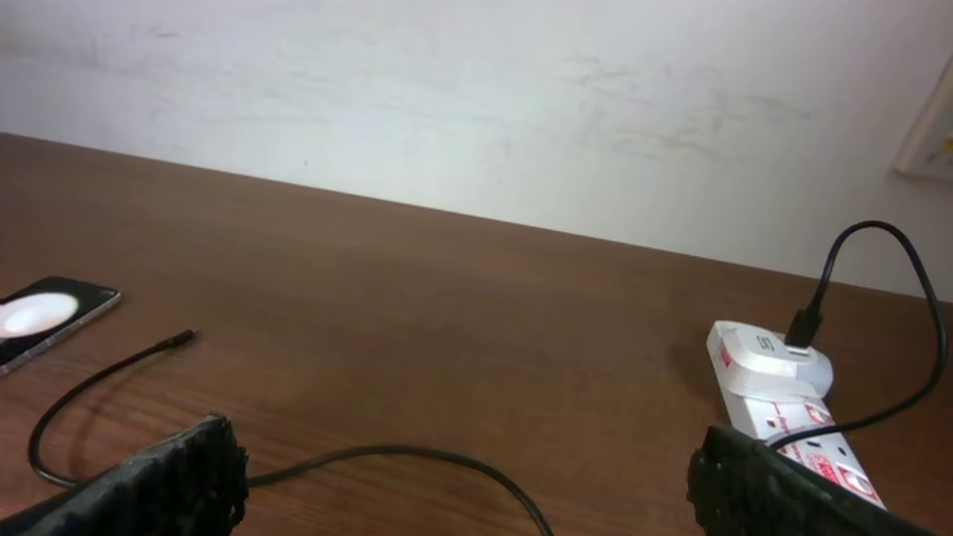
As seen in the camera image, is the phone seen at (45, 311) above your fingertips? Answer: yes
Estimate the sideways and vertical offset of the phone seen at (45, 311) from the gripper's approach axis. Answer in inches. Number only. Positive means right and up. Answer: (-13.0, -4.4)
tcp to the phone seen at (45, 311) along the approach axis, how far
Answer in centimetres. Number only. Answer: 24.5
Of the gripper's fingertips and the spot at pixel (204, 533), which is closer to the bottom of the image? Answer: the spot at pixel (204, 533)
